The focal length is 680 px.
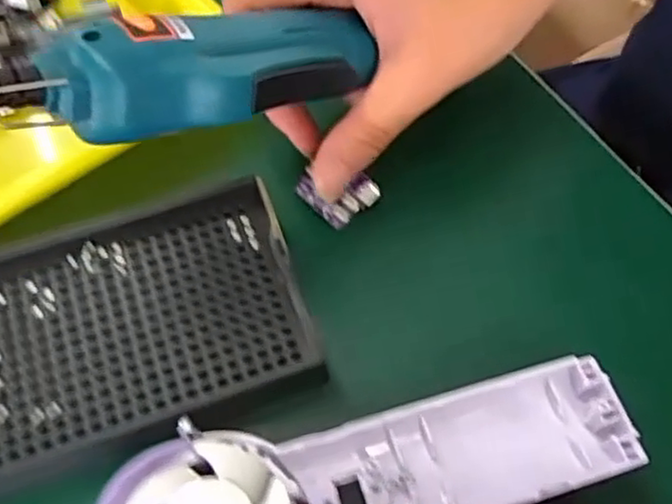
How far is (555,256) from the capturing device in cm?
34.7

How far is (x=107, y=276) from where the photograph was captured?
27.6 centimetres

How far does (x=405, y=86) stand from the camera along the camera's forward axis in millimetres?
272

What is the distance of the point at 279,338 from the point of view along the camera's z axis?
0.26 metres

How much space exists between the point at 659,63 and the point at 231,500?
28.6 cm

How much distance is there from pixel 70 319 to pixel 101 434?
0.05 m

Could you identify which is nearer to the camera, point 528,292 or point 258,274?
point 258,274

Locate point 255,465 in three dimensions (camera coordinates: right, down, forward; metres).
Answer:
(-0.025, 0.066, 0.208)

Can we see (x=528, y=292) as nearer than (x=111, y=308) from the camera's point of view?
No

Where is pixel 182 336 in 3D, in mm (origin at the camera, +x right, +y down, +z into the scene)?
(-59, 33, 264)

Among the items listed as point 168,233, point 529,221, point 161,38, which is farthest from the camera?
point 529,221

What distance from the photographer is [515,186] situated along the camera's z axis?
35.3 cm

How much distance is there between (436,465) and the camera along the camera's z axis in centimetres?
23.2

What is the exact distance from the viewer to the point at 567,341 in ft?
1.09

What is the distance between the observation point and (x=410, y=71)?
271 millimetres

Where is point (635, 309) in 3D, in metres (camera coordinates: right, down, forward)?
(0.149, 0.029, 0.332)

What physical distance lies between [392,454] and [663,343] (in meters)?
0.17

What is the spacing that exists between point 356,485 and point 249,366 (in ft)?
0.20

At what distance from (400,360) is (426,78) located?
0.14 meters

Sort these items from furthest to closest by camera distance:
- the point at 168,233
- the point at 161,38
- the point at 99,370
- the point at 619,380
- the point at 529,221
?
the point at 529,221 > the point at 619,380 > the point at 168,233 > the point at 99,370 > the point at 161,38

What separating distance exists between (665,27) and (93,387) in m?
0.30

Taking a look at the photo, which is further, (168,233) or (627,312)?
(627,312)

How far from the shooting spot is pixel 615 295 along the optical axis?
337 millimetres
